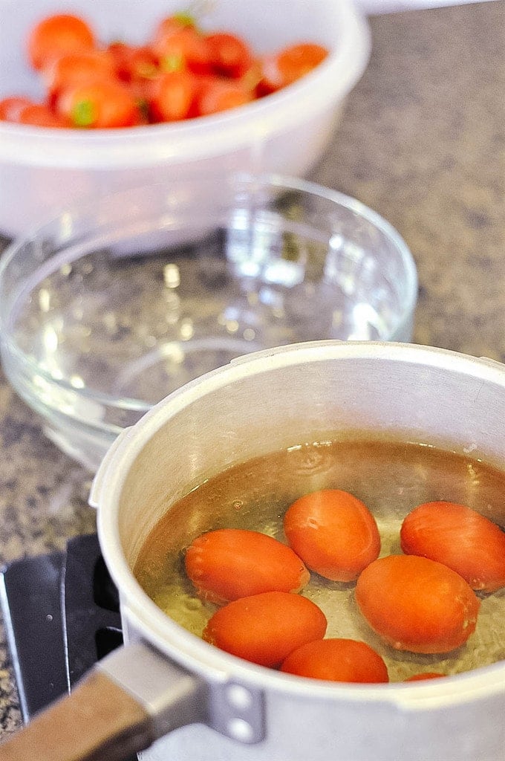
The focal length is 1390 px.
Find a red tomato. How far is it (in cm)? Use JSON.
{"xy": [417, 603], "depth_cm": 67.0}
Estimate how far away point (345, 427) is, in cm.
77.0
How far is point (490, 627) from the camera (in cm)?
67.6
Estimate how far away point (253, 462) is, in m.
0.76
